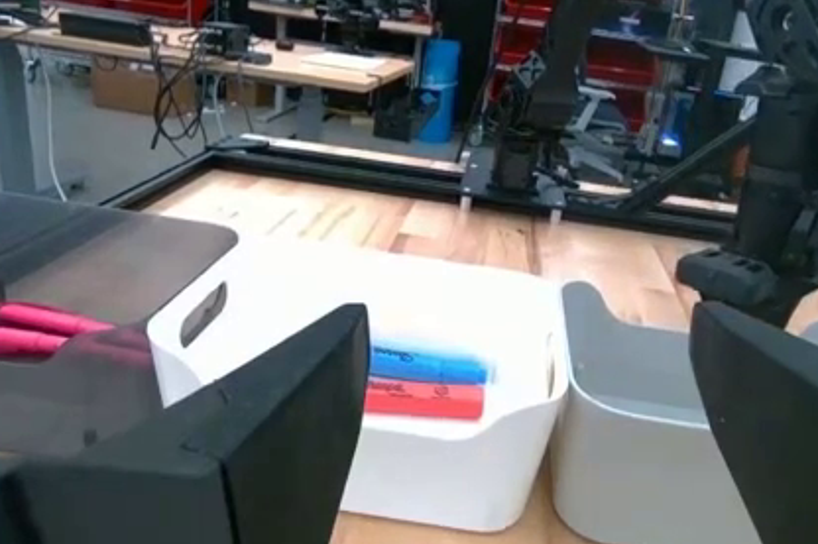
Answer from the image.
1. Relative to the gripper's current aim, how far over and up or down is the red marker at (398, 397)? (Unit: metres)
left: 0.060 m, down: 0.171 m
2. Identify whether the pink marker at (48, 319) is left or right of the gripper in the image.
left
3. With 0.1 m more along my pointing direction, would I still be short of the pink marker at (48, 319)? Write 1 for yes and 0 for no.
1
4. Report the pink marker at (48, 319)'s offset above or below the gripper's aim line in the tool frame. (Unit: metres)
down: 0.134 m
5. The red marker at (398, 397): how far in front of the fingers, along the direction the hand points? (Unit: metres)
approximately 0.226 m
